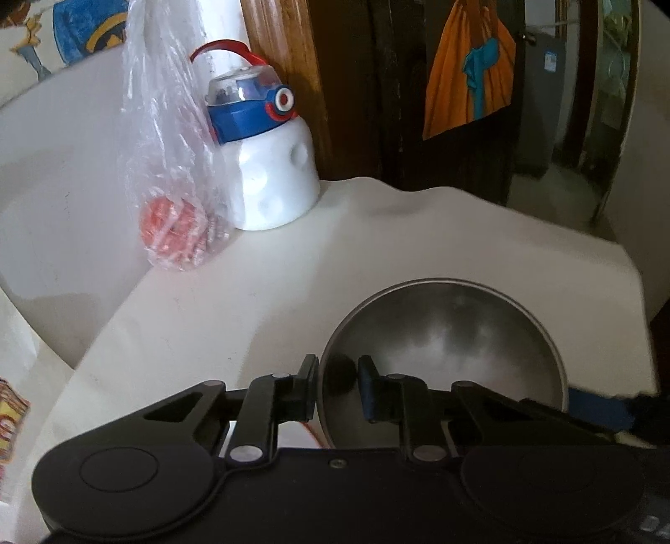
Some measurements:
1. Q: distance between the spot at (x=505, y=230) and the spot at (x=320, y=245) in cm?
18.3 centimetres
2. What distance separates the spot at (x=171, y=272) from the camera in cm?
29.6 centimetres
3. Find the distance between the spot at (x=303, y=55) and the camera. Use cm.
27.8 centimetres
